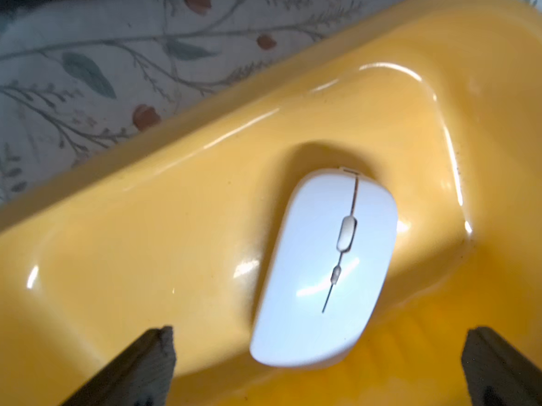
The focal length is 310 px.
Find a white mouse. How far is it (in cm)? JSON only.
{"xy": [334, 247], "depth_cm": 13.5}
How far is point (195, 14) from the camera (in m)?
0.127
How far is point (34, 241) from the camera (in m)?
0.135
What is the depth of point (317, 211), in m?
0.131
